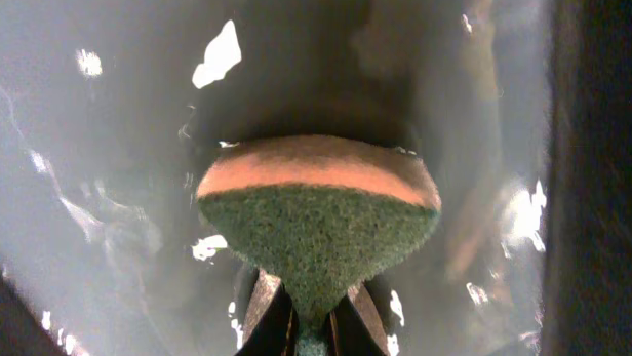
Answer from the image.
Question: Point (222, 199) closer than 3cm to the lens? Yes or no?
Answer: No

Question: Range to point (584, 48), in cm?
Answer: The distance from the camera to point (584, 48) comes out to 7.2cm.

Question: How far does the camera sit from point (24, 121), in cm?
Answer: Point (24, 121) has a depth from the camera of 8.5cm.

